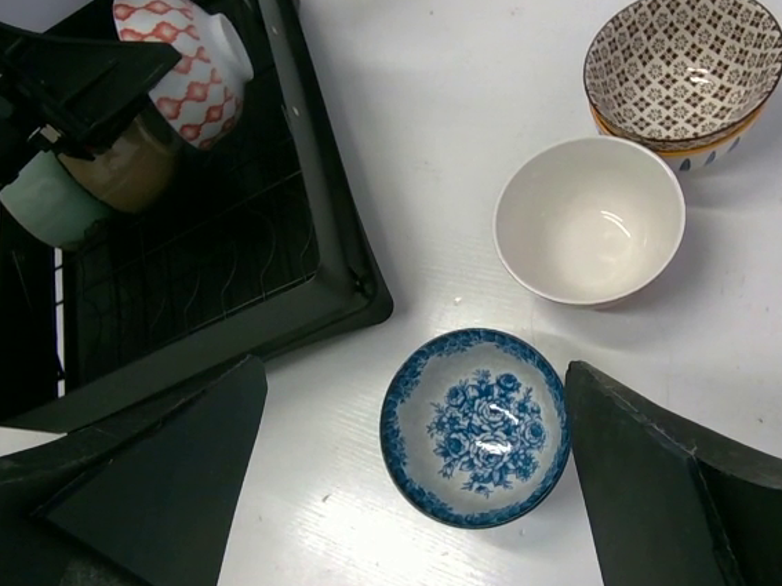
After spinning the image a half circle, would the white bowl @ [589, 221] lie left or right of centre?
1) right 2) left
2
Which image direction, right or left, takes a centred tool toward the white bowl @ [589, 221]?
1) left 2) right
2
